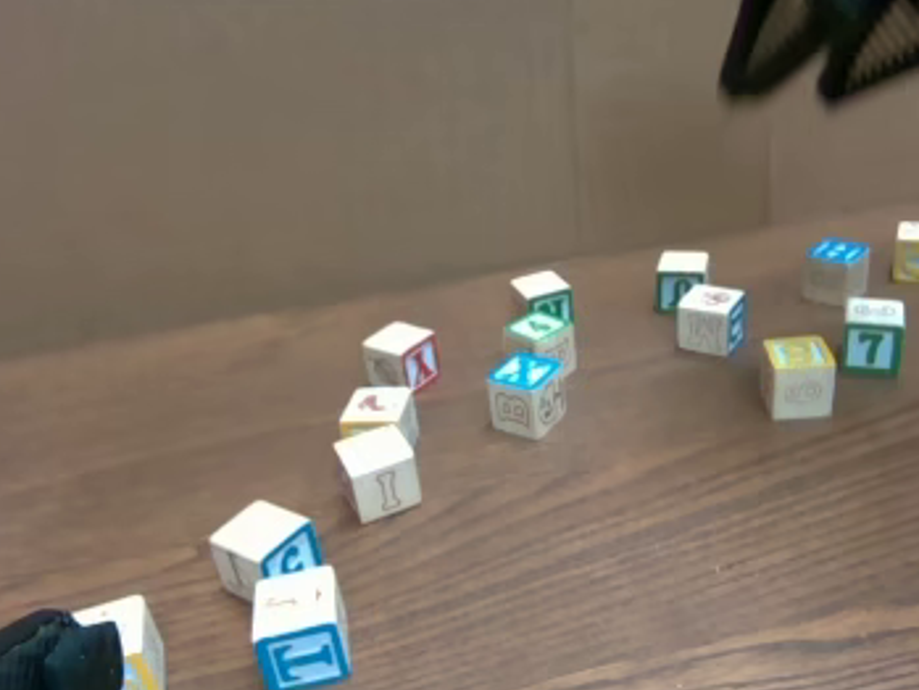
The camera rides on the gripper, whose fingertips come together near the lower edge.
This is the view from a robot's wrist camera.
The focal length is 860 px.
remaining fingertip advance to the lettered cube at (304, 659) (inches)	6.1
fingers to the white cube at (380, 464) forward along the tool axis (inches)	10.0
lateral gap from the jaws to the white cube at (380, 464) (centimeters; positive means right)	-5.7
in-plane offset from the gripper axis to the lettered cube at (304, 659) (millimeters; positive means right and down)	(-73, 158)
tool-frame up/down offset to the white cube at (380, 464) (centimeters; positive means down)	13.9
